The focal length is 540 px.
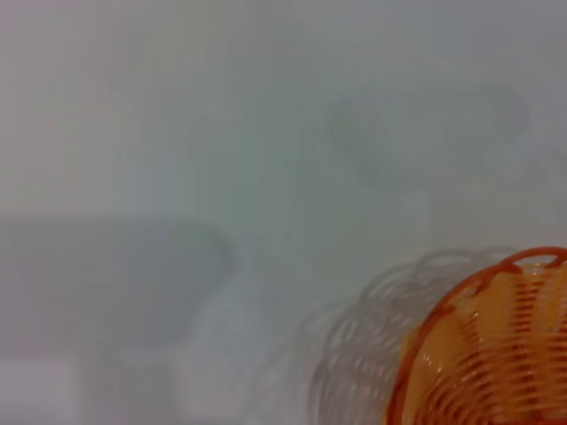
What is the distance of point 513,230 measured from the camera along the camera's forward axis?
26.6 centimetres

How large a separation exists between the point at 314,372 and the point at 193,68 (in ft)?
0.480

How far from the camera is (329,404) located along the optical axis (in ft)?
0.704

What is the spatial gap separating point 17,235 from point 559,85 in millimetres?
290

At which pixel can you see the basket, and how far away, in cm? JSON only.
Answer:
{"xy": [487, 354], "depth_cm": 21.2}

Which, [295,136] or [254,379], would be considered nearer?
[254,379]

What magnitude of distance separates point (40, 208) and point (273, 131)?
0.345 ft

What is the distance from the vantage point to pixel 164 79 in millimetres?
246

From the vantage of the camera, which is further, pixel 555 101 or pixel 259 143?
pixel 555 101

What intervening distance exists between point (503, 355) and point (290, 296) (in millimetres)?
87

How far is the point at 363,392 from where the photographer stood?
220mm

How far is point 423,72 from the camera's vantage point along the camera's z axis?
0.288 m

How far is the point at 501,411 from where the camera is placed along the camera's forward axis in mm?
203

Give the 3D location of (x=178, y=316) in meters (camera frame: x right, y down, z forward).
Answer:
(-0.039, 0.040, 0.211)

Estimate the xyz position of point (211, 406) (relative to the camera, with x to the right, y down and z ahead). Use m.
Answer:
(-0.025, 0.072, 0.203)

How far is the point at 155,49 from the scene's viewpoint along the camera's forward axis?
9.86 inches

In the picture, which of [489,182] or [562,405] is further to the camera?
[489,182]

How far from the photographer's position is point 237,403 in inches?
8.11
